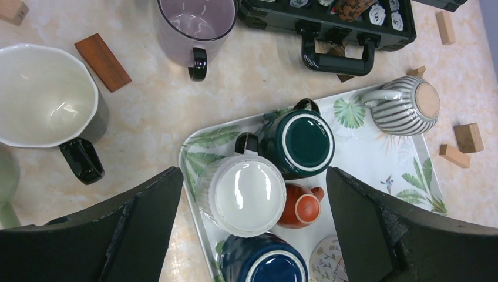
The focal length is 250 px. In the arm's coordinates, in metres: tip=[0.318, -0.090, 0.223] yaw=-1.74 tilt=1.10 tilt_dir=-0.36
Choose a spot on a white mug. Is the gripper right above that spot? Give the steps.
White mug: pixel (241, 185)
Where the gripper would land: (214, 181)
Offset right in the image ~ 0.027 m
Offset up in the image ~ -0.004 m
Image right, in the arm's axes = (cos(yaw), sin(yaw)) = (cos(-1.74), sin(-1.74)) = (-0.168, -0.986)
Image up, in the arm's axes = (-sin(yaw), cos(yaw)) = (0.986, -0.168)
Move = offset right * image right + offset up * image up = 0.027 * (-0.168, -0.986) + (-0.004) * (0.986, -0.168) = (-0.008, -0.026) m
Target = tip + move = (0.318, -0.090) + (-0.008, -0.026) = (0.310, -0.116) m
Distance to move = sqrt((-0.008)**2 + (-0.026)**2) = 0.027 m
Lined up (within 0.02 m)? 0.027 >= 0.02, so no
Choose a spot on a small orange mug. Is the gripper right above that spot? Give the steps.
Small orange mug: pixel (303, 208)
Where the gripper would land: (214, 181)
Offset right in the image ~ 0.123 m
Offset up in the image ~ -0.031 m
Image right, in the arm's axes = (cos(yaw), sin(yaw)) = (cos(-1.74), sin(-1.74)) = (-0.168, -0.986)
Image up, in the arm's axes = (-sin(yaw), cos(yaw)) = (0.986, -0.168)
Move = offset right * image right + offset up * image up = 0.123 * (-0.168, -0.986) + (-0.031) * (0.986, -0.168) = (-0.051, -0.116) m
Target = tip + move = (0.318, -0.090) + (-0.051, -0.116) = (0.267, -0.206) m
Distance to move = sqrt((-0.051)**2 + (-0.116)**2) = 0.127 m
Lined up (within 0.02 m)? 0.127 >= 0.02, so no
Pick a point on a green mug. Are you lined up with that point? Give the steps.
Green mug: pixel (296, 137)
Where the gripper would land: (214, 181)
Offset right in the image ~ 0.097 m
Offset up in the image ~ 0.053 m
Image right, in the arm's axes = (cos(yaw), sin(yaw)) = (cos(-1.74), sin(-1.74)) = (-0.168, -0.986)
Image up, in the arm's axes = (-sin(yaw), cos(yaw)) = (0.986, -0.168)
Move = offset right * image right + offset up * image up = 0.097 * (-0.168, -0.986) + 0.053 * (0.986, -0.168) = (0.036, -0.105) m
Target = tip + move = (0.318, -0.090) + (0.036, -0.105) = (0.354, -0.195) m
Distance to move = sqrt(0.036**2 + (-0.105)**2) = 0.111 m
Lined up (within 0.02 m)? 0.111 >= 0.02, so no
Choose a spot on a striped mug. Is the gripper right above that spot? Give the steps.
Striped mug: pixel (403, 104)
Where the gripper would land: (214, 181)
Offset right in the image ~ 0.303 m
Offset up in the image ~ 0.126 m
Image right, in the arm's axes = (cos(yaw), sin(yaw)) = (cos(-1.74), sin(-1.74)) = (-0.168, -0.986)
Image up, in the arm's axes = (-sin(yaw), cos(yaw)) = (0.986, -0.168)
Move = offset right * image right + offset up * image up = 0.303 * (-0.168, -0.986) + 0.126 * (0.986, -0.168) = (0.073, -0.320) m
Target = tip + move = (0.318, -0.090) + (0.073, -0.320) = (0.391, -0.410) m
Distance to move = sqrt(0.073**2 + (-0.320)**2) = 0.328 m
Lined up (within 0.02 m)? 0.328 >= 0.02, so no
